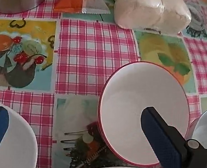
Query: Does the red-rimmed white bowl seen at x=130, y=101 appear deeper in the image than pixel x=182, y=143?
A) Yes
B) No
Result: A
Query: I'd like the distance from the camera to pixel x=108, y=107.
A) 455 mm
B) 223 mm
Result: B
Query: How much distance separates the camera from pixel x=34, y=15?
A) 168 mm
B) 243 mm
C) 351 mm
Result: B
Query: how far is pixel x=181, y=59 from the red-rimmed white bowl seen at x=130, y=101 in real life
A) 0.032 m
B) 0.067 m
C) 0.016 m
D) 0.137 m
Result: D
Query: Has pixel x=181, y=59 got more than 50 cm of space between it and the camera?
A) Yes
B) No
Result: B
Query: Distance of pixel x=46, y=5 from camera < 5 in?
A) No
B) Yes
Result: A
